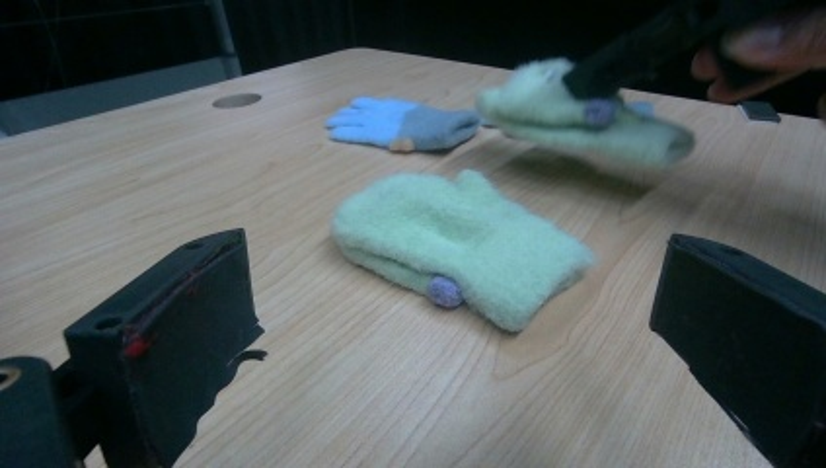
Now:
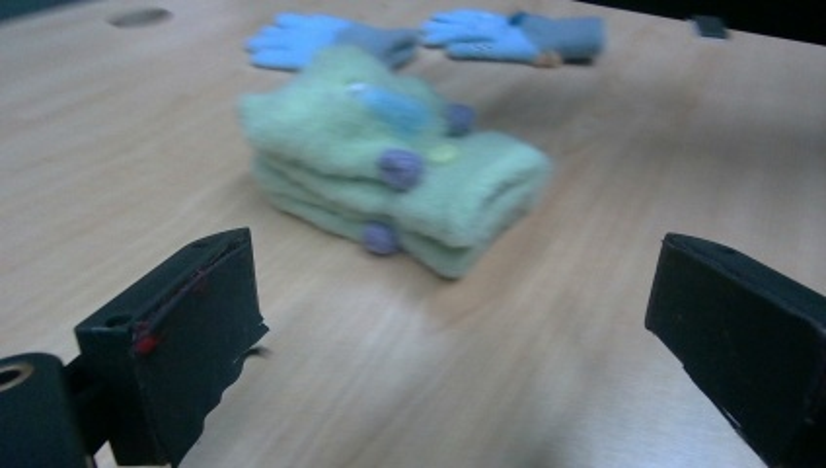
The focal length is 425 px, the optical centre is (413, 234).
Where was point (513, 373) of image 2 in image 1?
[580, 422]
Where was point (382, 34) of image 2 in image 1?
[447, 114]
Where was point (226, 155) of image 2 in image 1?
[309, 213]
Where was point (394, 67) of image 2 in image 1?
[457, 142]
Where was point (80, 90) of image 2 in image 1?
[188, 157]
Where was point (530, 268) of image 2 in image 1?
[593, 324]
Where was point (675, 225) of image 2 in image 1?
hidden
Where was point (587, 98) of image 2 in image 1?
[640, 173]
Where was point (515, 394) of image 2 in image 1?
[583, 442]
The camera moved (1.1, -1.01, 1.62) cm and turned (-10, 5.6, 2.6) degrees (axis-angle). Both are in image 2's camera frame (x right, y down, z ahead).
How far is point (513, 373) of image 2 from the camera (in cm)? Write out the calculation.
Match in image 1: (580, 422)
Lens distortion: small
With the camera's turn undone = (580, 422) rotated by (10, -5.6, -2.6) degrees = (532, 328)
Disparity in y = 328 - 373 = -45 px
Pixels from centre = 328 - 234 = 94 px
Depth = (focal length * move down - pixels from centre * move ahead) / disparity = (425 * (-1.01) - 94 * 1.62) / (-45) = (-429.25 - 152.28) / (-45) = -581.53 / (-45) = 12.9 cm
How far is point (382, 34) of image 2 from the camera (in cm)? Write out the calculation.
Match in image 1: (447, 114)
Lens distortion: small
With the camera's turn undone = (447, 114) rotated by (10, -5.6, -2.6) degrees = (399, 29)
Disparity in x = 399 - 382 = 17 px
Pixels from centre = 399 - 413 = -14 px
Depth = (focal length * move right - pixels from centre * move ahead) / disparity = (425 * 1.1 - (-14) * 1.62) / 17 = (467.5 - (-22.68)) / 17 = 490.18 / 17 = 28.8 cm
